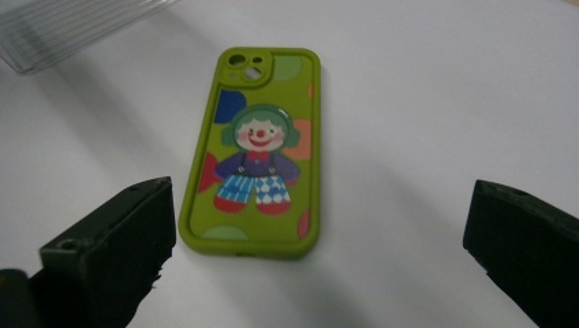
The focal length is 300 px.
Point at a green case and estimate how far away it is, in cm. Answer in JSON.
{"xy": [250, 216], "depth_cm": 15.9}
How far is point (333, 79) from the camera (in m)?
0.222
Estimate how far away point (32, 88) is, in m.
0.227
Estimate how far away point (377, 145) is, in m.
0.192
